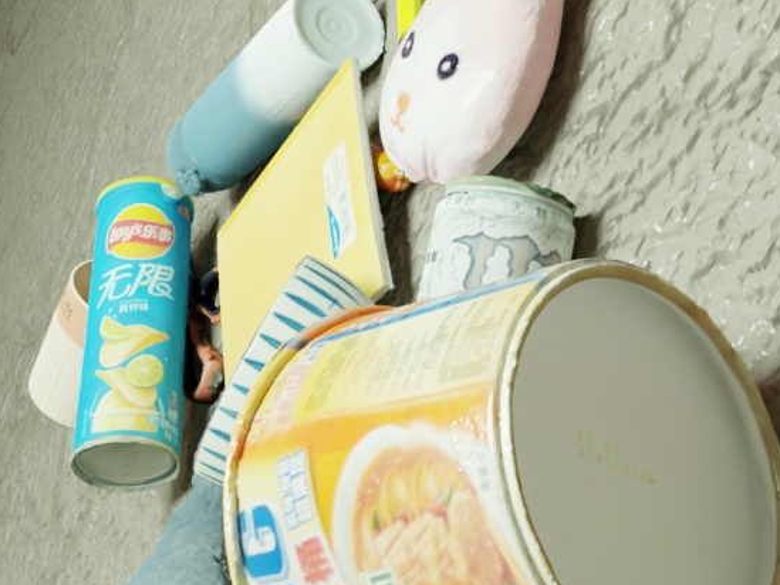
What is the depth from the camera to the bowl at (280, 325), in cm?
62.0
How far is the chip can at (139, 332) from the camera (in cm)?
88.3
